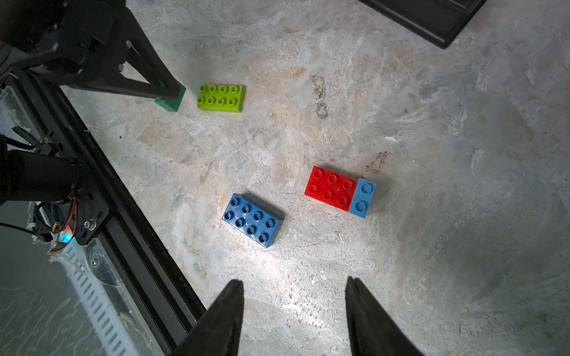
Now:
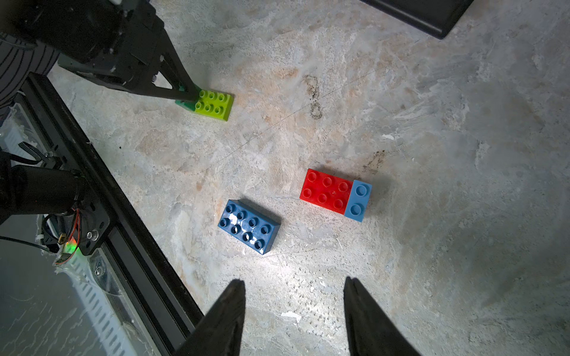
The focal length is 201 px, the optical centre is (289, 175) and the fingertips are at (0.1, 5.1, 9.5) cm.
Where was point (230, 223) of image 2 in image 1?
[234, 216]
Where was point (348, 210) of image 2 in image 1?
[353, 206]
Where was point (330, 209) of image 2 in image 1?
[334, 205]
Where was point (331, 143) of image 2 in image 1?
[336, 142]
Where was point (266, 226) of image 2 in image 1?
[271, 220]
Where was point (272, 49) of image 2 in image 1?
[280, 47]
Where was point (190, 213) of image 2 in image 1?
[193, 205]
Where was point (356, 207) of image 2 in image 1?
[360, 204]
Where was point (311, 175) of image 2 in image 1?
[316, 172]
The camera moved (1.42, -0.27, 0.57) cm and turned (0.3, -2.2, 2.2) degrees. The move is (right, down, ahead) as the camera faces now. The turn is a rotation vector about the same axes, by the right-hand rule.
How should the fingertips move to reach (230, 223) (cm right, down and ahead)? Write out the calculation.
In image 1: (234, 216)
Lens distortion: small
Corrected for the turn = (234, 216) rotated by (-0.3, 2.2, -2.2) degrees = (244, 219)
Disparity in x = 244 - 230 = 14 px
Pixels from centre = 244 - 289 = -45 px
Depth = (focal length * move right - pixels from centre * move ahead) / disparity = (201 * 1.42 - (-45) * 0.57) / 14 = (285.42 - (-25.65)) / 14 = 311.07 / 14 = 22.2 cm
Right of the camera ≈ -6.5 cm
Down from the camera ≈ 4.9 cm
Offset = (right, down, depth) - fingertips = (-6.5, 4.9, 22.2) - (0.1, 5.1, 9.5) = (-6.6, -0.2, 12.7) cm
If I closed now, would that point be between the fingertips? no
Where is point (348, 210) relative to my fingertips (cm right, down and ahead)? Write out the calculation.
In image 1: (353, 206)
Lens distortion: small
Corrected for the turn = (353, 206) rotated by (-0.3, 2.2, -2.2) degrees = (363, 205)
Disparity in x = 363 - 348 = 15 px
Pixels from centre = 363 - 289 = 74 px
Depth = (focal length * move right - pixels from centre * move ahead) / disparity = (201 * 1.42 - 74 * 0.57) / 15 = (285.42 - 42.18) / 15 = 243.24 / 15 = 16.2 cm
Right of the camera ≈ 4.8 cm
Down from the camera ≈ 2.6 cm
Offset = (right, down, depth) - fingertips = (4.8, 2.6, 16.2) - (0.1, 5.1, 9.5) = (4.7, -2.5, 6.7) cm
If I closed now, would that point be between the fingertips? no
